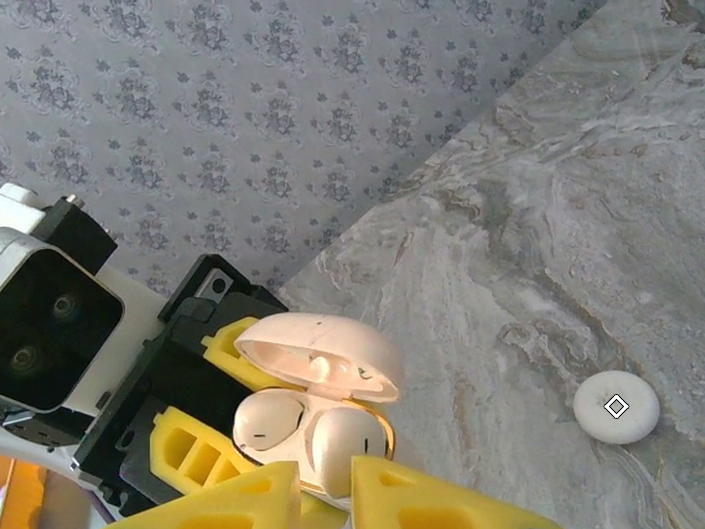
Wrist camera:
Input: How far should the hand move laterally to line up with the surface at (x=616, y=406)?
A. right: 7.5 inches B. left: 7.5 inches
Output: A.
